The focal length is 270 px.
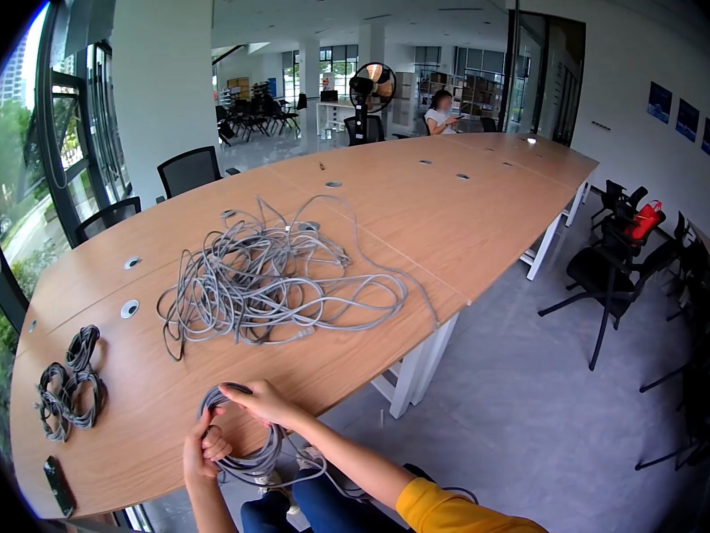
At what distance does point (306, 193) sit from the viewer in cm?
102.4

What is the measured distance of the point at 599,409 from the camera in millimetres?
859

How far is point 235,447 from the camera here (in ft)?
1.050

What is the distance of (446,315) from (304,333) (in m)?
0.292

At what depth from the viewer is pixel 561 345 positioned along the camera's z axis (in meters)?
1.297

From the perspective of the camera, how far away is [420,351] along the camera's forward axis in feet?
2.445

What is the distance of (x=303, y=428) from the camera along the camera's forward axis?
1.054ft

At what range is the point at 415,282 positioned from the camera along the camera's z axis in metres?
0.609

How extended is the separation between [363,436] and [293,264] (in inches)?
29.33

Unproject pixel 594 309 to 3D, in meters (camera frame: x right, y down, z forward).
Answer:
(1.900, 0.344, 1.540)

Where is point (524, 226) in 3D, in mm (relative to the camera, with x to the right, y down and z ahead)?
(620, -149, 857)

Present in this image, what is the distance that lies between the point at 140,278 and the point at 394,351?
71.9 centimetres

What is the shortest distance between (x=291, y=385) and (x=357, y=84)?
1.954m

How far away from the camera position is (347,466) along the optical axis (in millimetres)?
298

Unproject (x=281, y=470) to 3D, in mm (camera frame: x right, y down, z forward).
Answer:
(-286, 752, 779)

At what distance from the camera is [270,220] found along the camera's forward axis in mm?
781

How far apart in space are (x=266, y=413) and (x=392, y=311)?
313 millimetres
